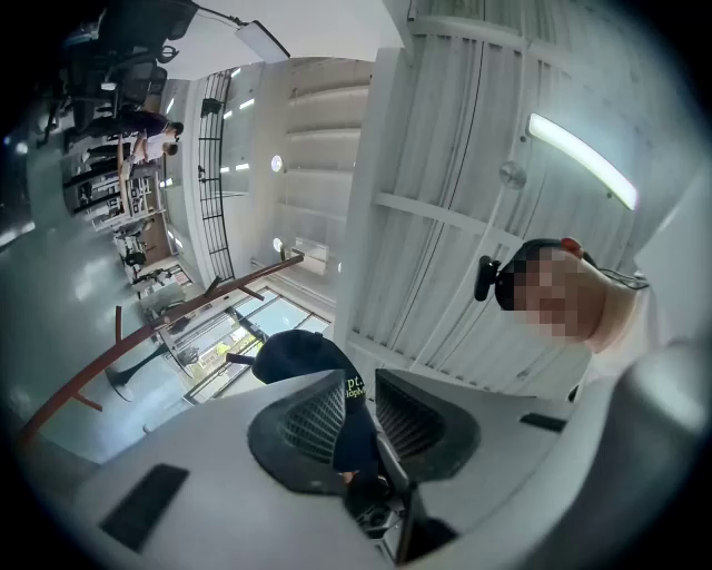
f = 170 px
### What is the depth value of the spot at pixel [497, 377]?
1.835 meters

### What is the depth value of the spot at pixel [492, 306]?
1.531 meters

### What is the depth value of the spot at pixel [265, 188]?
5.701 meters

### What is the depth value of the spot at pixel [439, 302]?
1.811 meters

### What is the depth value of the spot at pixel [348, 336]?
2.537 meters

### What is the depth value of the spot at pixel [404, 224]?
1.625 meters

